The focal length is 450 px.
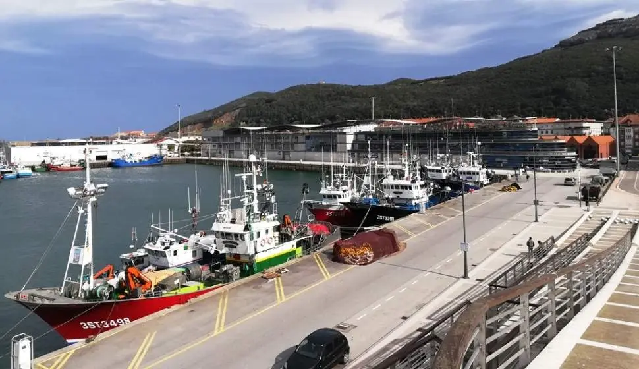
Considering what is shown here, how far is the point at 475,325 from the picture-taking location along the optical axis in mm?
4715

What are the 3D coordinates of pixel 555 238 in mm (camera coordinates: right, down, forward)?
(14614, 3332, 28188)

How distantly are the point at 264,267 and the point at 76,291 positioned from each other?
9373 millimetres

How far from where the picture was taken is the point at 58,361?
13773 mm

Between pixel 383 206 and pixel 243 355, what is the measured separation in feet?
101

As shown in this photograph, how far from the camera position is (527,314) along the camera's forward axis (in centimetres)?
652

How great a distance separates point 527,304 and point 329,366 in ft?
24.8

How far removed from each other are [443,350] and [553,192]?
57.5m

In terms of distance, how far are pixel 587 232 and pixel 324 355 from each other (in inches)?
973

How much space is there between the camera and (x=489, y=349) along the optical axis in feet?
23.6

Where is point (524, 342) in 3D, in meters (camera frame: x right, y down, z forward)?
(3.04, 2.35, 6.75)

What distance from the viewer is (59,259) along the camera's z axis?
3656 centimetres

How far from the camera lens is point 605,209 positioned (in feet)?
128

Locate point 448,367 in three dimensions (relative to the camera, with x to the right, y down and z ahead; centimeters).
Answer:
(115, 163, 404)

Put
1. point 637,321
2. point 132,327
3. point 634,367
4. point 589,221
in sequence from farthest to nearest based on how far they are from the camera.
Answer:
1. point 589,221
2. point 132,327
3. point 637,321
4. point 634,367

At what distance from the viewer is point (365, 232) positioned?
26.6m

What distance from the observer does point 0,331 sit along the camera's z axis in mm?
22531

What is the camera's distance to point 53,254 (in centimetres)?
3841

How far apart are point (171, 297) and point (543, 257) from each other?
1699 centimetres

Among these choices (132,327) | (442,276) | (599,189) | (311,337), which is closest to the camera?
(311,337)

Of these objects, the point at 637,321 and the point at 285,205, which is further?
the point at 285,205

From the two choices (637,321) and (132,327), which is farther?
(132,327)

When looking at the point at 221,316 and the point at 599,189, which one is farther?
the point at 599,189
